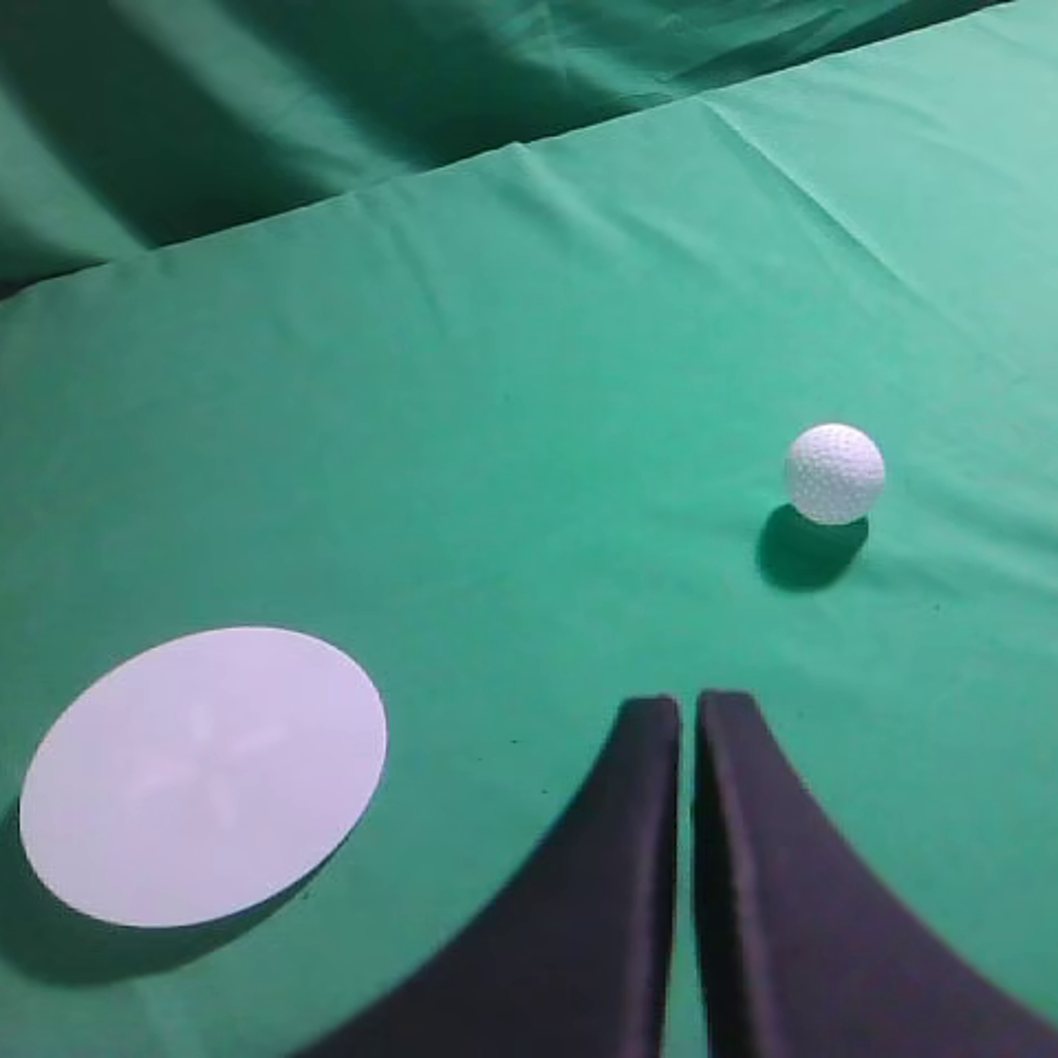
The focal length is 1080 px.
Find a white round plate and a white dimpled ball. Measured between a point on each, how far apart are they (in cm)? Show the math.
White round plate: at (203, 776), depth ≈ 38.0 cm
White dimpled ball: at (836, 472), depth ≈ 41.8 cm
Gap in the image plane ≈ 25.0 cm
Depth gap = 41.8 − 38.0 = 3.8 cm
Straight-line distance = √(gap in the image plane² + depth gap²) = √(25.0² + 3.8²) = 25.3 cm
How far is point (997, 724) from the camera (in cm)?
36.8
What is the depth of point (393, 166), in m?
0.737
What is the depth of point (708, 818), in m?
0.095
